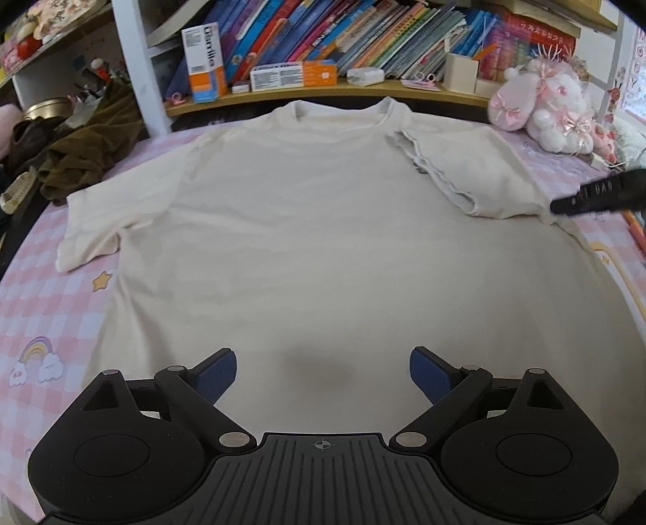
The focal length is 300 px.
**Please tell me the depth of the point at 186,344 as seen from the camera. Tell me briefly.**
Approximately 0.199 m.

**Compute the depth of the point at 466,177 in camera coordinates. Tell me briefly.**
0.310 m.

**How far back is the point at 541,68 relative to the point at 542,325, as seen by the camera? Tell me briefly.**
Just about 0.132 m.

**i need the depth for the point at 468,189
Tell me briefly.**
About 0.294 m from the camera.

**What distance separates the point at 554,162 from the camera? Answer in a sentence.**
The point at 554,162 sits about 0.366 m away.

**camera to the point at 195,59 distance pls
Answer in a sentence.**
I'd estimate 0.361 m.

